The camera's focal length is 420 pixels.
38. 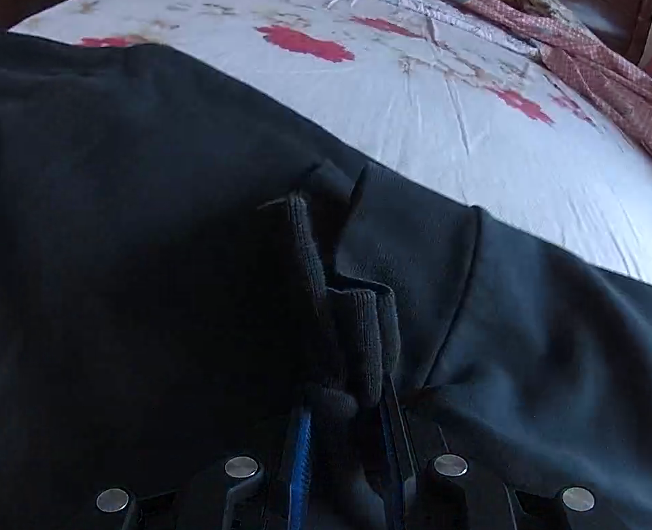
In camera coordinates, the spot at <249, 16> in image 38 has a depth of four hundred ten millimetres.
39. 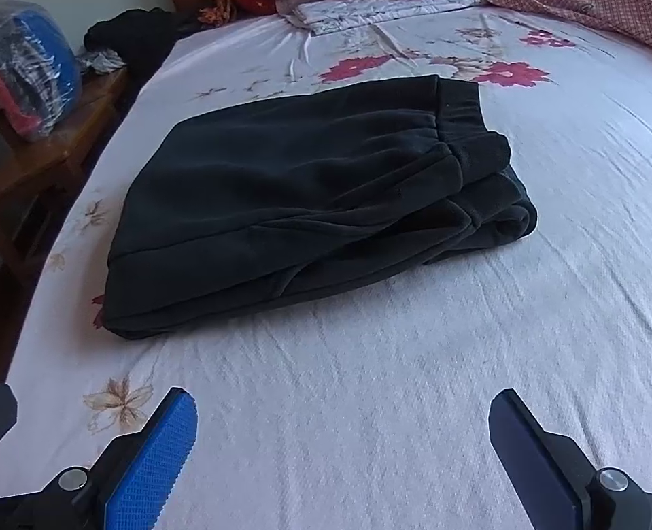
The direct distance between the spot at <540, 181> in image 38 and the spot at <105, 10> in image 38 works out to four hundred sixty-eight millimetres.
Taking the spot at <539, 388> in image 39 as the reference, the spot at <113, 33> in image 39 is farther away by one thousand one hundred four millimetres.
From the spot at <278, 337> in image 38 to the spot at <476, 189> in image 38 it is two hundred one millimetres.
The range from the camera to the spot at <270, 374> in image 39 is two hundred forty-five millimetres.
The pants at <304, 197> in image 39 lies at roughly two hundred seventy-four millimetres from the camera.
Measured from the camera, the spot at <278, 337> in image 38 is one hundred twenty-five millimetres away.
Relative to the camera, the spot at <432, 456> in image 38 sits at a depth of seventy-three millimetres.
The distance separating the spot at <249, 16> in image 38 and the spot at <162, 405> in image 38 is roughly four hundred forty-three millimetres.
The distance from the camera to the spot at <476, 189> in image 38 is two hundred seventy-one millimetres.
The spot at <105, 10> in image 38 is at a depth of three hundred forty-four millimetres.
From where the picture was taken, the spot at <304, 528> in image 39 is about one hundred seventy-six millimetres away.
